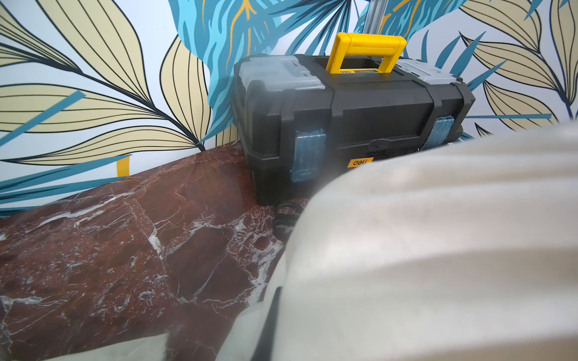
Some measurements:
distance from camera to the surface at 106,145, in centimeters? 34 cm
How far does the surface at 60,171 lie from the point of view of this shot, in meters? 0.32 m
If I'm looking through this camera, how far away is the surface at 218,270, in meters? 0.28 m
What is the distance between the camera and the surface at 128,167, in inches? 15 in
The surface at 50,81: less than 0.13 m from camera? no
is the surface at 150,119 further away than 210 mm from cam yes
